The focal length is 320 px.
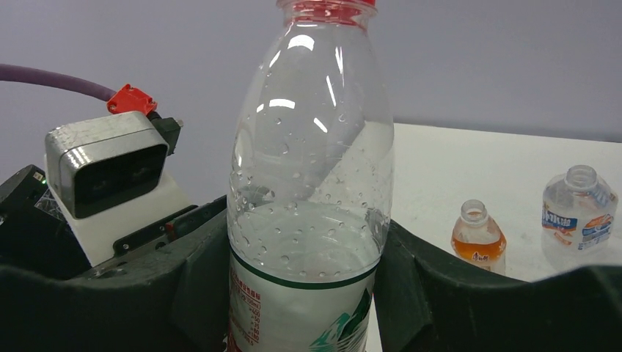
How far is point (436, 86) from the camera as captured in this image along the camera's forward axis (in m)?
0.745

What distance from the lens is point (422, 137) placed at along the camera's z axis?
822mm

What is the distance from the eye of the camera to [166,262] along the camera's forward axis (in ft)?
0.273

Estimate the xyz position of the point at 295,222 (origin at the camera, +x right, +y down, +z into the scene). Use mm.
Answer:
(-4, 15, 100)

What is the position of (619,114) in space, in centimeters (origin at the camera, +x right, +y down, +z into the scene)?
(55.2, -10.9, 55.9)

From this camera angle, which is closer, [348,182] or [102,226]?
[348,182]

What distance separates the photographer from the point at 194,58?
1.894 feet

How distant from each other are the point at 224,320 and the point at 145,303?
0.064m

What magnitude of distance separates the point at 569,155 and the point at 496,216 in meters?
0.195

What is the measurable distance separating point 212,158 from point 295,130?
0.572m

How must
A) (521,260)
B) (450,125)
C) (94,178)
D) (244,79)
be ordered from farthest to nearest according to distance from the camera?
(450,125) → (244,79) → (521,260) → (94,178)

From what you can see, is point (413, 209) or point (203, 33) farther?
point (413, 209)

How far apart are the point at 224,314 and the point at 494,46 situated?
0.685 meters

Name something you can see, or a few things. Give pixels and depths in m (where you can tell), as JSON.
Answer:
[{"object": "small clear bottle", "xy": [580, 209]}, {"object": "small orange bottle", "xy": [478, 236], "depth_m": 0.383}]

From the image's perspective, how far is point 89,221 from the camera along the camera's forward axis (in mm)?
151

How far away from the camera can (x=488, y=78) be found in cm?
65.4

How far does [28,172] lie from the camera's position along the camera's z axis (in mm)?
183

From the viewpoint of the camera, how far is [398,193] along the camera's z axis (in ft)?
2.385
